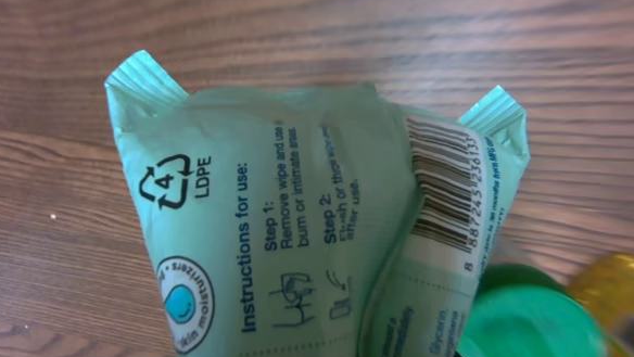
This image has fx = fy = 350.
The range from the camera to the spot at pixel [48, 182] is 10 in.
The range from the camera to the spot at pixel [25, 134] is 10 in.
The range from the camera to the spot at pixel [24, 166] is 10 in.
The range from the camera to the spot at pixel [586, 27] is 8 in.
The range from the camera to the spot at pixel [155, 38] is 9 in.
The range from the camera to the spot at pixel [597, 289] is 8 in.
